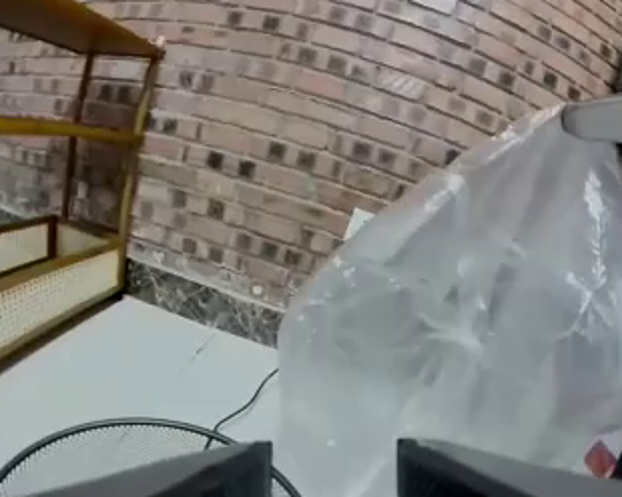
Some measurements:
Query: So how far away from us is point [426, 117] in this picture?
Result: 66.5 cm
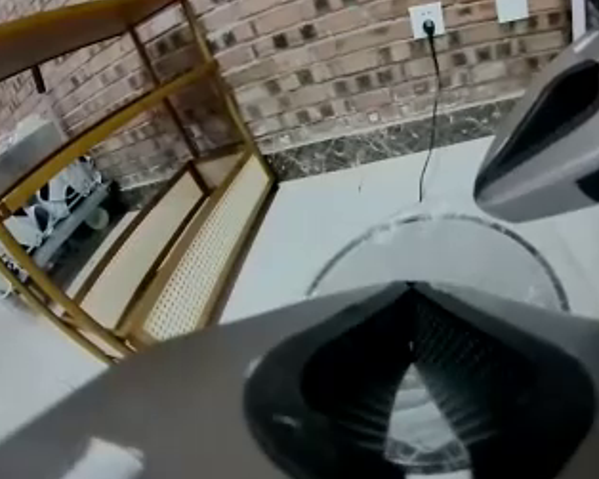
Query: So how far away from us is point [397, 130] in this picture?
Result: 77.1 cm
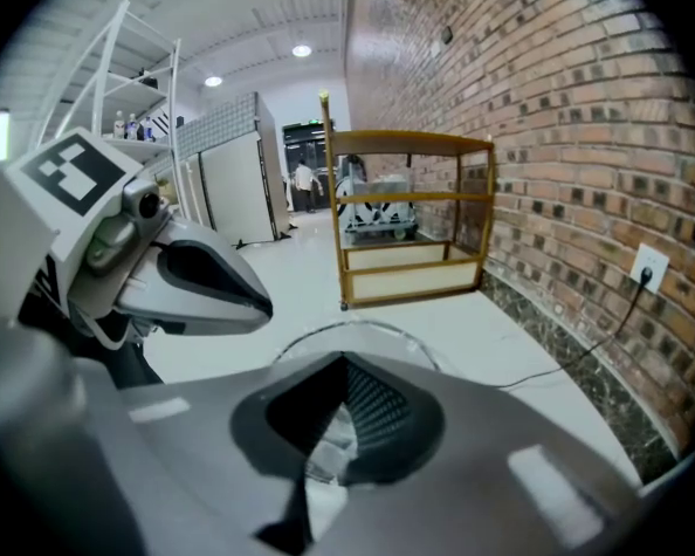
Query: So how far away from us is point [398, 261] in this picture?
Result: 97.2 cm
